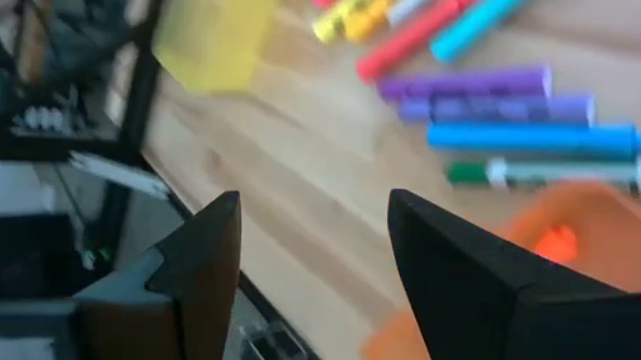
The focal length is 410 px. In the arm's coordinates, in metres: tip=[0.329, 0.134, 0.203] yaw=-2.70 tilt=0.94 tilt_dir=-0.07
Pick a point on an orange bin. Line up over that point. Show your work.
Orange bin: pixel (583, 226)
Going straight down, the gripper lands at: (564, 185)
Gap right in the picture: about 0.006 m
Gap up in the picture: about -0.023 m
Picture right, in the arm's axes = (cos(yaw), sin(yaw)) = (cos(-2.70), sin(-2.70)) = (-0.904, -0.427)
Picture up, in the arm's axes = (-sin(yaw), cos(yaw)) = (0.427, -0.904)
Move = gap right * picture right + gap up * picture up = 0.006 * (-0.904, -0.427) + (-0.023) * (0.427, -0.904) = (-0.015, 0.018) m
New position = tip + move = (0.329, 0.134) + (-0.015, 0.018) = (0.314, 0.152) m
Length of the move = sqrt((-0.015)^2 + 0.018^2) = 0.023 m
Lined up before the move (within 0.02 m)? 0.023 >= 0.02, so no
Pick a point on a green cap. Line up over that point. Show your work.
Green cap: pixel (465, 171)
Going straight down, the gripper lands at: (564, 185)
Gap right in the picture: about -0.057 m
Gap up in the picture: about 0.007 m
Picture right, in the arm's axes = (cos(yaw), sin(yaw)) = (cos(-2.70), sin(-2.70)) = (-0.904, -0.427)
Picture up, in the arm's axes = (-sin(yaw), cos(yaw)) = (0.427, -0.904)
Move = gap right * picture right + gap up * picture up = -0.057 * (-0.904, -0.427) + 0.007 * (0.427, -0.904) = (0.055, 0.018) m
New position = tip + move = (0.329, 0.134) + (0.055, 0.018) = (0.384, 0.152) m
Length of the move = sqrt(0.055^2 + 0.018^2) = 0.058 m
Lined up before the move (within 0.02 m)? 0.058 >= 0.02, so no
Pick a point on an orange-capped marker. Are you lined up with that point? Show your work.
Orange-capped marker: pixel (453, 3)
Going straight down, the gripper lands at: (564, 185)
Gap right in the picture: about -0.064 m
Gap up in the picture: about 0.127 m
Picture right, in the arm's axes = (cos(yaw), sin(yaw)) = (cos(-2.70), sin(-2.70)) = (-0.904, -0.427)
Picture up, in the arm's axes = (-sin(yaw), cos(yaw)) = (0.427, -0.904)
Move = gap right * picture right + gap up * picture up = -0.064 * (-0.904, -0.427) + 0.127 * (0.427, -0.904) = (0.112, -0.087) m
New position = tip + move = (0.329, 0.134) + (0.112, -0.087) = (0.441, 0.047) m
Length of the move = sqrt(0.112^2 + (-0.087)^2) = 0.142 m
Lined up (within 0.02 m)? 0.142 >= 0.02, so no
